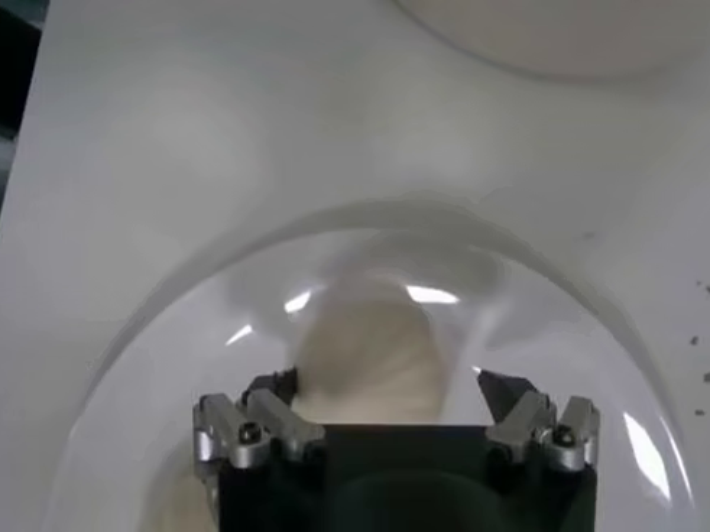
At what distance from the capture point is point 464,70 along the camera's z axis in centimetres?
28.0

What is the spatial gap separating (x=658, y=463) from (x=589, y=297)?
0.307ft

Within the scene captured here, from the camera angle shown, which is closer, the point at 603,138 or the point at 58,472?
the point at 58,472

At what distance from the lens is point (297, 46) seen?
280mm

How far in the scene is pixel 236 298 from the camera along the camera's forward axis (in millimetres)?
241

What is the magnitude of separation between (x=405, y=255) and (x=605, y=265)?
121 mm

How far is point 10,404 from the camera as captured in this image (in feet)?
0.827

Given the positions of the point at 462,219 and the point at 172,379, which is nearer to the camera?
the point at 172,379

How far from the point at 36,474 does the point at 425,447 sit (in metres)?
0.216

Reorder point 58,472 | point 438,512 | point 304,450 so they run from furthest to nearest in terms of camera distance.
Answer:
point 58,472 > point 304,450 > point 438,512

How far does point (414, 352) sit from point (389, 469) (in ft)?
0.356

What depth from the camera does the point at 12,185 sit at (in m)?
0.267

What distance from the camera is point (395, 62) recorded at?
0.919 ft

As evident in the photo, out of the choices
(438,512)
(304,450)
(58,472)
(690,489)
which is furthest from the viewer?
(690,489)

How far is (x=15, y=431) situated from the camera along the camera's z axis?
0.821 feet

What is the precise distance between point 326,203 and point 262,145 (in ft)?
0.163

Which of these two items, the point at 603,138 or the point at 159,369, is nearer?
the point at 159,369

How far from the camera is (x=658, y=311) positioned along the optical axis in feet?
0.868

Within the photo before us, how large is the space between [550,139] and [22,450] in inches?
13.24

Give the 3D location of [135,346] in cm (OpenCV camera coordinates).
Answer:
(-10.7, 3.9, 23.4)

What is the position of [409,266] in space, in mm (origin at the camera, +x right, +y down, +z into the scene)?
(29, 0, 244)

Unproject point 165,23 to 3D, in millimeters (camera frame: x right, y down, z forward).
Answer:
(-111, -143, 281)

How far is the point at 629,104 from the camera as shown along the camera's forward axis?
279 mm
